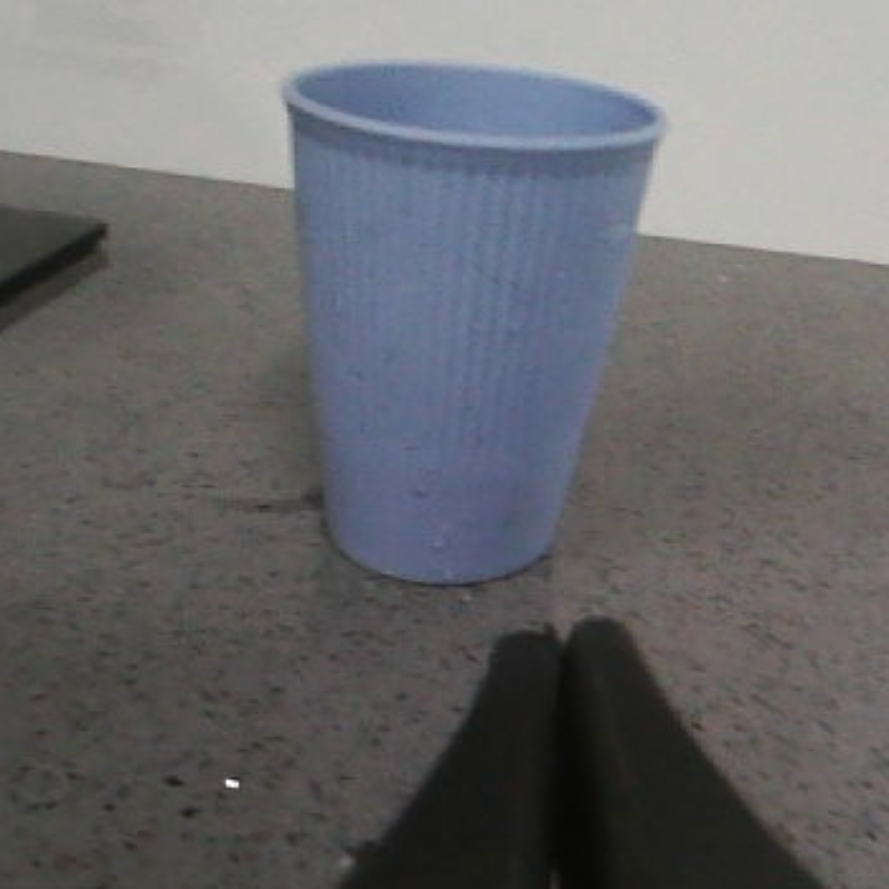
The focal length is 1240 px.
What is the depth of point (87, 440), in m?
0.334
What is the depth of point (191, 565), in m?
0.284
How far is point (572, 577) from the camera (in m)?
0.295
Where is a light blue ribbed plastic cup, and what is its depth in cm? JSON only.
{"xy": [471, 196], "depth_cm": 23.7}
